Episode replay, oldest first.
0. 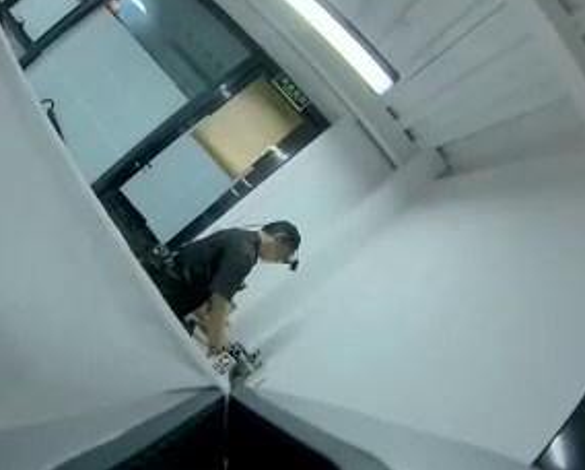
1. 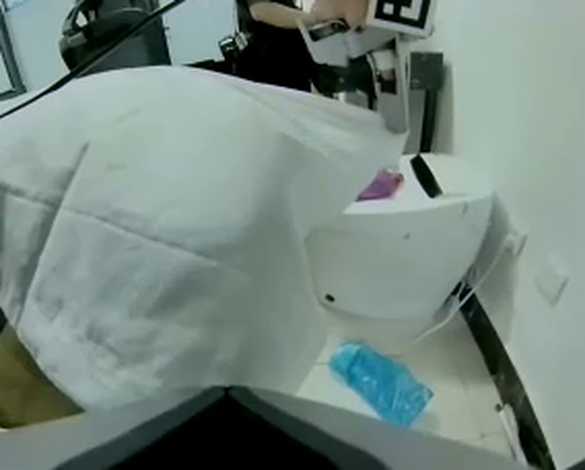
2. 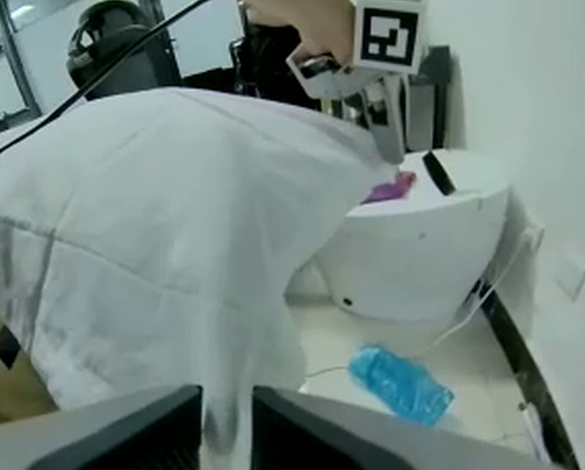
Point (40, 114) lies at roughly 8.5 feet from the camera.
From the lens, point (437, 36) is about 3.8 feet away.
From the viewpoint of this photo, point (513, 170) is 2.9 feet away.
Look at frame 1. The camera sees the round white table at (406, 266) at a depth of 3.1 feet.
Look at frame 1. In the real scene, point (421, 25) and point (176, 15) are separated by 9.3 feet, point to point.
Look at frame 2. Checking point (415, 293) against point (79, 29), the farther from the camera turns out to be point (415, 293).
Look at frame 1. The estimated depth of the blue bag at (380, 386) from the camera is 2.9 feet.
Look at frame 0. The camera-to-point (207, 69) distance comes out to 8.4 feet.
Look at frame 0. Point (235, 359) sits 5.4 feet from the camera.
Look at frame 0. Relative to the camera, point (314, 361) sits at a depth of 4.4 feet.
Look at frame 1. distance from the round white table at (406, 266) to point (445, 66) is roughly 2.6 feet
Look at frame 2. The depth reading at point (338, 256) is 3.4 feet.
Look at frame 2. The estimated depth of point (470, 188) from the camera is 2.8 feet.
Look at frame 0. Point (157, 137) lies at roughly 8.2 feet from the camera.
